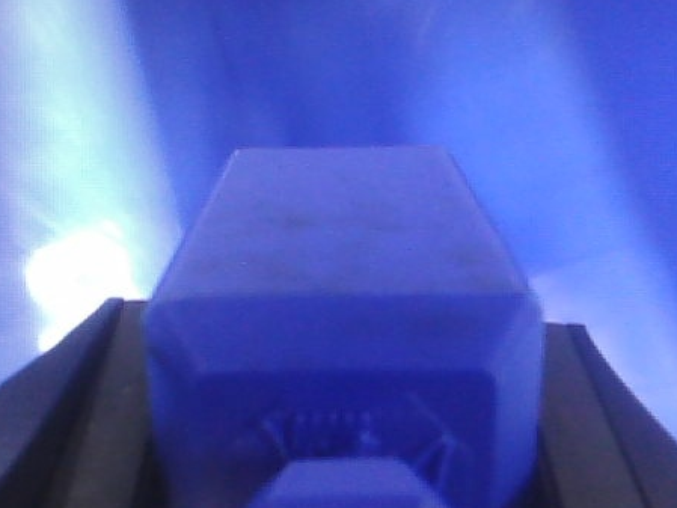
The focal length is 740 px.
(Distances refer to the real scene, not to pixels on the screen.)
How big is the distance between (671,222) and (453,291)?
24.9cm

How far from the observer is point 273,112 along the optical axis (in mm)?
296

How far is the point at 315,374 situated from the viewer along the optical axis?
0.072m

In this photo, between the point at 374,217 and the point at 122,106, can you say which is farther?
the point at 122,106

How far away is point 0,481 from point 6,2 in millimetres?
268

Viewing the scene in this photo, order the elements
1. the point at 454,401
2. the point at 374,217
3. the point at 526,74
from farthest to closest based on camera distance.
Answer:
the point at 526,74, the point at 374,217, the point at 454,401

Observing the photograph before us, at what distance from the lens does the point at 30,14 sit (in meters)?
0.289

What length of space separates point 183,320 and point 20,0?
0.855 feet

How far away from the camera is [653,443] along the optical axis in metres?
0.086

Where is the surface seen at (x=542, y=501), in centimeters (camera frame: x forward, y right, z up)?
(8.1, 2.1, -2.6)

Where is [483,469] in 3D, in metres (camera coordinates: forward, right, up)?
(0.077, 0.014, -0.022)

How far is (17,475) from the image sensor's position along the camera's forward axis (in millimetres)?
75

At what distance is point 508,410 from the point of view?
0.249 ft

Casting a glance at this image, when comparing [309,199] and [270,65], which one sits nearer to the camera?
[309,199]

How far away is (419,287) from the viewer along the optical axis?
0.267 ft

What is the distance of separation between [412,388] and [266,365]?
0.014 metres

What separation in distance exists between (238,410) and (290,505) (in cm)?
1.1

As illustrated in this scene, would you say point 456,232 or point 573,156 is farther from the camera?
point 573,156

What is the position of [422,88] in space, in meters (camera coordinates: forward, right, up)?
(0.306, 0.035, 0.069)

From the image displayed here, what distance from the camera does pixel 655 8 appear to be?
0.933ft

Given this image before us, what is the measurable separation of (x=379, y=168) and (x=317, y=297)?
38mm

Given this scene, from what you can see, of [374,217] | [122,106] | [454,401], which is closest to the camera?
[454,401]

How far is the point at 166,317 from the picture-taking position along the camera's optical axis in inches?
3.12
